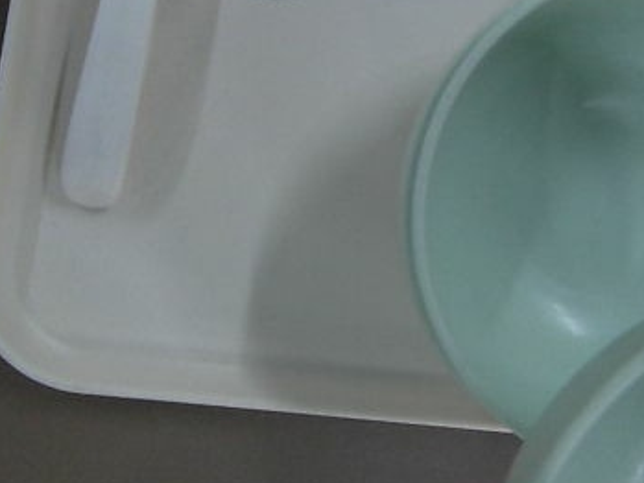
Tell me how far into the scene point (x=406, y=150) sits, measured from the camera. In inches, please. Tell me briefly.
Around 10.6 inches.
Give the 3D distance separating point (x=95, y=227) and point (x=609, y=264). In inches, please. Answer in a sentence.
I get 6.2 inches.
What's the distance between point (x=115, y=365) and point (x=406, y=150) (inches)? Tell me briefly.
~4.3 inches
